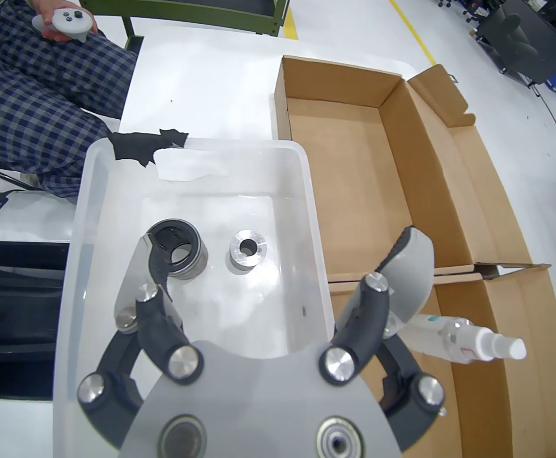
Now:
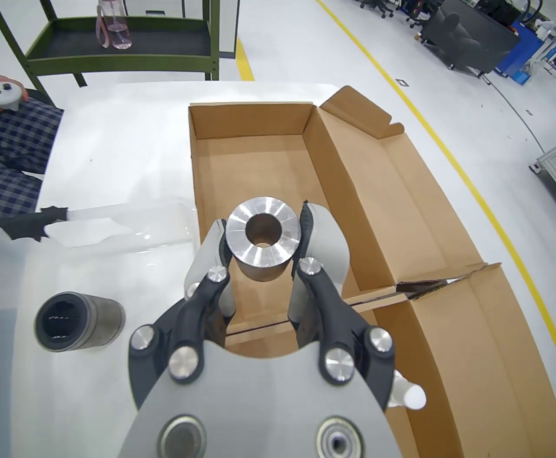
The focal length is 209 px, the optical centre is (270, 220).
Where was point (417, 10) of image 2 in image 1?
[476, 4]
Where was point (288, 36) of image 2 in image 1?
[339, 9]
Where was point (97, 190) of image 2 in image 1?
hidden
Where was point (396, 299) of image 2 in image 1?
[472, 277]
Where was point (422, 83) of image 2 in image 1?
[472, 81]
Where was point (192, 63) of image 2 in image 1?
[252, 22]
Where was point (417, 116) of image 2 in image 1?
hidden
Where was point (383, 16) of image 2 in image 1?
[440, 5]
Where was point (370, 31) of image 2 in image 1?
[425, 17]
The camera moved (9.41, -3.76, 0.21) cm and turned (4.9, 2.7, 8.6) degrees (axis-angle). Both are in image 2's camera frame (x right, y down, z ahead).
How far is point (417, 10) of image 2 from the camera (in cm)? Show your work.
Same point in image 1: (476, 4)
Lens distortion: too large to triangulate
Depth by eye ≈ 302.6 cm
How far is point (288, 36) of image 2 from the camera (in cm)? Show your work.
Same point in image 1: (339, 9)
Lens distortion: too large to triangulate
Depth by eye ≈ 197.0 cm
